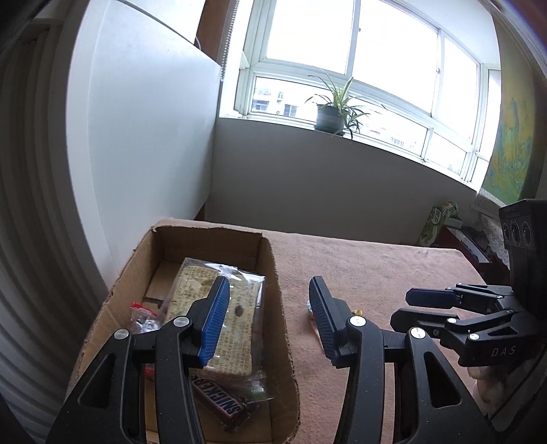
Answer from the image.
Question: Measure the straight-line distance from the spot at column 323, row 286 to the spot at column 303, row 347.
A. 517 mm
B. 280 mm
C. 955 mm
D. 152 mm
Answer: D

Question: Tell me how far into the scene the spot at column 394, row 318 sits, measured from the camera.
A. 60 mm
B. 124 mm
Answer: B

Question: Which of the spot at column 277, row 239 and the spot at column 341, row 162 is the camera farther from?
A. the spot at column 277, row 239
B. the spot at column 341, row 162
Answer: B

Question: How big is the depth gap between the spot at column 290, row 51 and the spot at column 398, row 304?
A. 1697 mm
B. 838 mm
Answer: B

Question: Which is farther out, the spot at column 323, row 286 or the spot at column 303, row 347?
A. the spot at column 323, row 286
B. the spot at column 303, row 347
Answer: B

